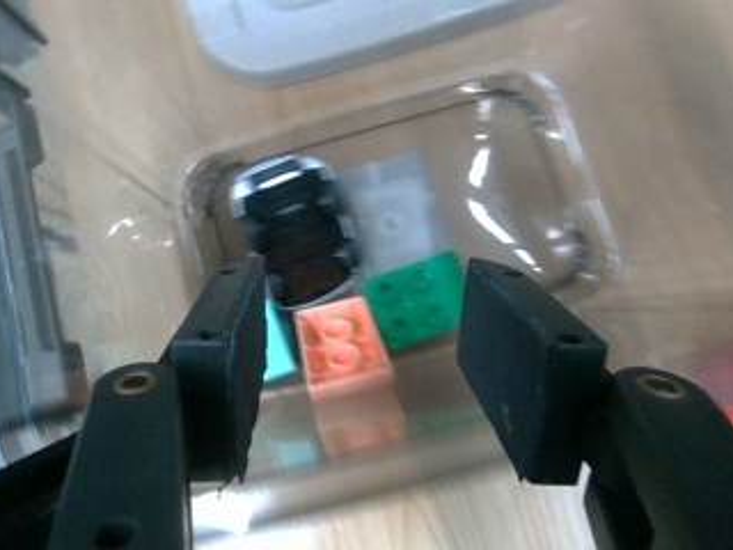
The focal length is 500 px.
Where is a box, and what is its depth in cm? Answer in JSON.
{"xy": [564, 216], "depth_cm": 23.9}
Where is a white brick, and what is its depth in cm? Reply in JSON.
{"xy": [392, 209], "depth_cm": 24.2}
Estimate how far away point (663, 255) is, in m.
0.234
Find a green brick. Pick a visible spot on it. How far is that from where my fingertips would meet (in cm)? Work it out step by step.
Where the fingertips would meet: pixel (354, 303), depth ≈ 11.2 cm
Green brick: pixel (418, 299), depth ≈ 21.3 cm
Forward = object depth - fingertip depth = 21.3 - 11.2 = 10.1 cm
Right of the fingertips ≈ 3.5 cm
Down from the fingertips ≈ 0.4 cm
Total distance = sqrt(forward^2 + right^2 + down^2) = sqrt(10.1^2 + 3.5^2 + 0.4^2) = 10.7 cm
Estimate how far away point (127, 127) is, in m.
0.260
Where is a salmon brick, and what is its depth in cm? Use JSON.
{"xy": [347, 347], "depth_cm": 19.4}
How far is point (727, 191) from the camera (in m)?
0.236
